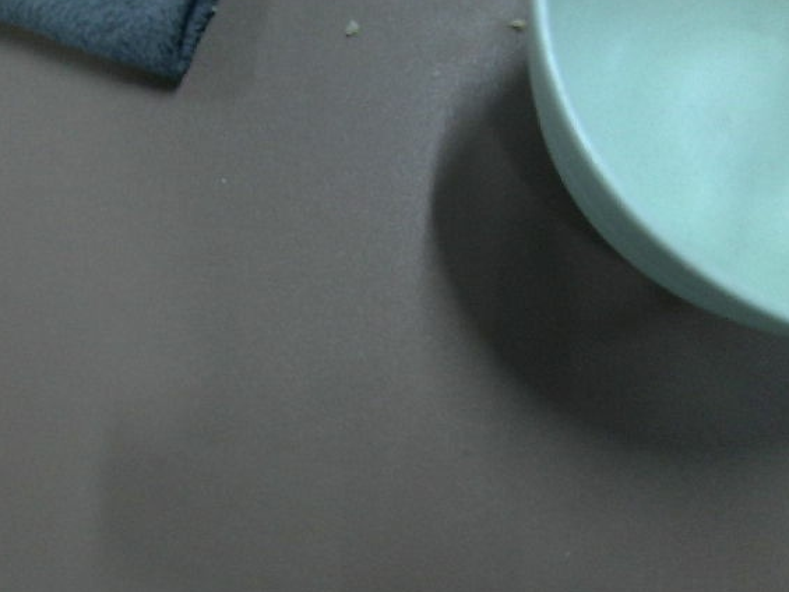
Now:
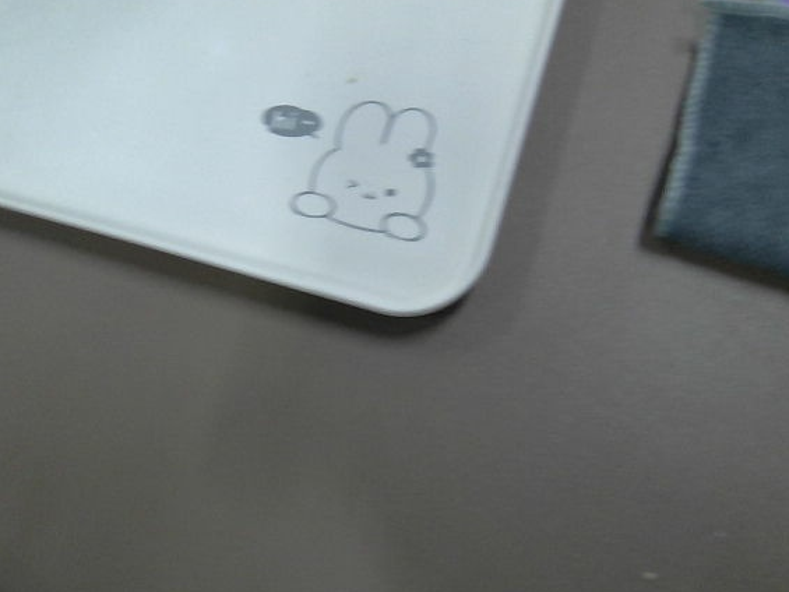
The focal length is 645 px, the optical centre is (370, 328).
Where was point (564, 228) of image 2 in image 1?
out of view
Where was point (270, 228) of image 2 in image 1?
out of view
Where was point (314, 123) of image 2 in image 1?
out of view
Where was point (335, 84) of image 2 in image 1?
out of view
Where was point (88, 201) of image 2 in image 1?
out of view
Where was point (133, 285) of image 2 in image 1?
out of view
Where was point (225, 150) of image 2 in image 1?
out of view
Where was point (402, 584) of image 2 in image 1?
out of view
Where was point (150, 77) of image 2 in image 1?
out of view
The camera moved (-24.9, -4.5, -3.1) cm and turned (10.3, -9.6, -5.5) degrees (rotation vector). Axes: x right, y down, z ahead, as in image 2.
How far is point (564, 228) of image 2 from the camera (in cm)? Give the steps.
Match in image 1: out of view, so can't triangulate
Estimated depth ≈ 26.2 cm
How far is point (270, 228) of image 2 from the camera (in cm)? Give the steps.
Match in image 1: out of view, so can't triangulate
Estimated depth ≈ 27.9 cm
